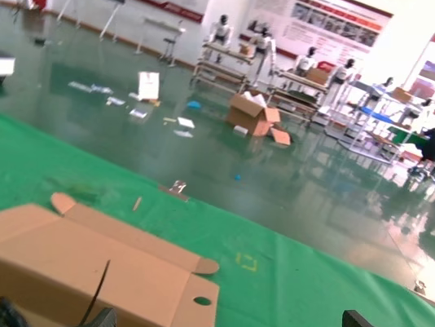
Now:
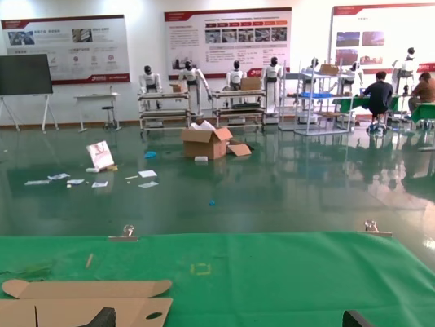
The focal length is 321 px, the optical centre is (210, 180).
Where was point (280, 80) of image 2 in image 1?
[347, 85]
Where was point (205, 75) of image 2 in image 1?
[276, 48]
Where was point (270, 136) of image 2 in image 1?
[311, 135]
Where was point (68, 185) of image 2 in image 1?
[108, 102]
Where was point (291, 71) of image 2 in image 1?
[361, 80]
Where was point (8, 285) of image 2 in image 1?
[57, 197]
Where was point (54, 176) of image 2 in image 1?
[98, 87]
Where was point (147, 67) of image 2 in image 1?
[224, 16]
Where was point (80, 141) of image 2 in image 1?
[130, 62]
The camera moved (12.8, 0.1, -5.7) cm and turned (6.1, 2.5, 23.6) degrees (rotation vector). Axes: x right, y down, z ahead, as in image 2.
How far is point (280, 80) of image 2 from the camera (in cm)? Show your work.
Same point in image 1: (347, 85)
Lens distortion: small
Corrected for the turn = (347, 85) rotated by (-6.1, -2.5, -23.6) degrees = (287, 80)
Parallax in x = 287 − 280 = 7 px, too small to triangulate
Depth ≈ 692.9 cm
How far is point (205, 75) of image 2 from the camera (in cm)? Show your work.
Same point in image 1: (276, 48)
Lens distortion: small
Corrected for the turn = (276, 48) rotated by (-6.1, -2.5, -23.6) degrees = (211, 74)
Parallax in x = 211 − 205 = 6 px, too small to triangulate
Depth ≈ 707.3 cm
